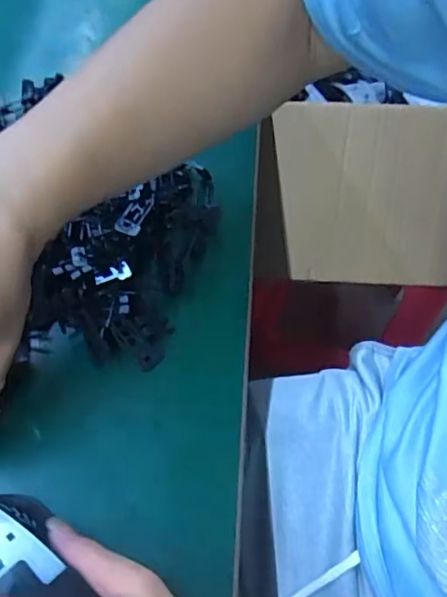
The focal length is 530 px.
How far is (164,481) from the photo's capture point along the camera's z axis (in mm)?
323

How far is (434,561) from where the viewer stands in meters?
0.317

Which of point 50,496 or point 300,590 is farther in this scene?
point 300,590

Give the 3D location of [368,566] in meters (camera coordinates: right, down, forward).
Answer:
(0.101, 0.188, 0.365)

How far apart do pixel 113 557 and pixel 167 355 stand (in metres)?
0.146

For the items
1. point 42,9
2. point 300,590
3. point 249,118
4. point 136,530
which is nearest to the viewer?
point 136,530

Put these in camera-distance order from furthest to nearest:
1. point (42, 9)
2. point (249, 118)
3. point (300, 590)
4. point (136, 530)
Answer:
point (42, 9) → point (300, 590) → point (249, 118) → point (136, 530)

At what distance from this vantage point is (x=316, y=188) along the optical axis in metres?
0.631

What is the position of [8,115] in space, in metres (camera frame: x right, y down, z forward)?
(-0.188, -0.157, 0.469)

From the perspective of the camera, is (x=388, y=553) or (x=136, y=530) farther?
(x=388, y=553)

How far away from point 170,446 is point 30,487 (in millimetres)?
92

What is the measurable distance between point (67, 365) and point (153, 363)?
61 mm

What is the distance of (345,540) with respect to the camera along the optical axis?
38.9 cm

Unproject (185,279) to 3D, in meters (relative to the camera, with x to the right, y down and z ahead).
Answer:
(-0.030, -0.013, 0.410)

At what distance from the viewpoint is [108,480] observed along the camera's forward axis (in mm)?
313

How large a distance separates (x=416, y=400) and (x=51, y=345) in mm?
261

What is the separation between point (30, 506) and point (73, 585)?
6.0 cm

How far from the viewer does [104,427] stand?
1.091 ft

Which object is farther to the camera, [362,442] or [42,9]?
[42,9]

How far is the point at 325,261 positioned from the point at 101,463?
35.0 cm

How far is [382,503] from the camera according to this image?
0.366m

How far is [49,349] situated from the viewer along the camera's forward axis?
1.200ft

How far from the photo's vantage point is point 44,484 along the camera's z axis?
1.007 ft
